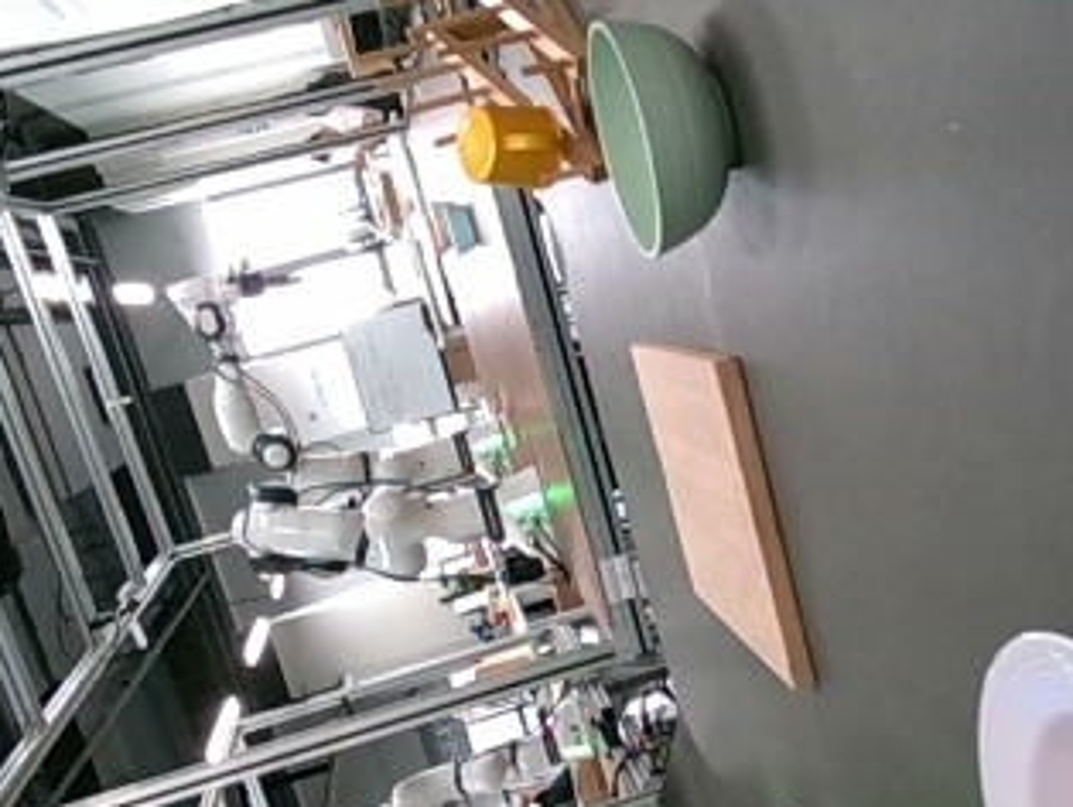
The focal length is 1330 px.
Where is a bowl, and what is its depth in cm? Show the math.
Pixel: (661, 100)
Endpoints: (640, 25), (692, 234)
Apparent size = √((692 - 640)² + (234 - 25)²) = 215 px
Real size ≈ 11.3 cm
Distance from the camera = focal length · real size / apparent size = 1330 · 11.3 / 215 = 69.9 cm
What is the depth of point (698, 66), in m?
0.718
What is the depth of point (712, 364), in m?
0.885
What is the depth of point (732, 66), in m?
0.703
